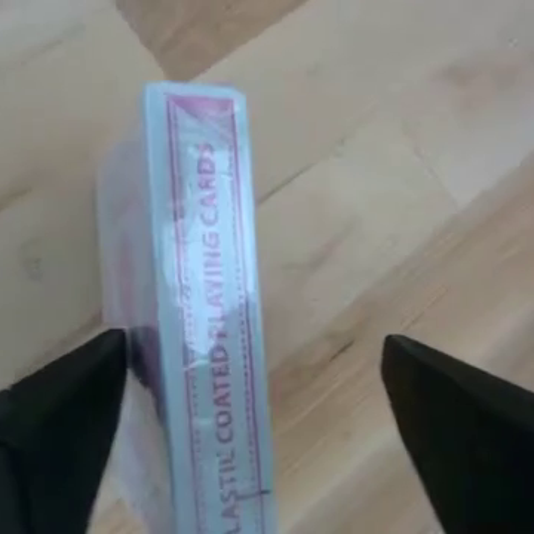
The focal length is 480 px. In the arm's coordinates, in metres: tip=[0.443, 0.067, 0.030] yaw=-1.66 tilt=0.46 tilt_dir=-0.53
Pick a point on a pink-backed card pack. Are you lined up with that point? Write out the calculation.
Pink-backed card pack: at (192, 457)
Where the gripper would land: (216, 335)
Gap right in the image ≈ -0.018 m
Gap up in the image ≈ -0.017 m
Image right, in the arm's axes = (cos(yaw), sin(yaw)) = (cos(-1.66), sin(-1.66)) = (-0.089, -0.996)
Image up, in the arm's axes = (-sin(yaw), cos(yaw)) = (0.996, -0.089)
Move = gap right × image right + gap up × image up = -0.018 × (-0.089, -0.996) + (-0.017) × (0.996, -0.089) = (-0.015, 0.019) m
New position = tip + move = (0.443, 0.067) + (-0.015, 0.019) = (0.428, 0.086) m
Distance to move = √((-0.015)² + 0.019²) = 0.024 m
Lined up (within 0.02 m)? 0.024 ≥ 0.02, so no
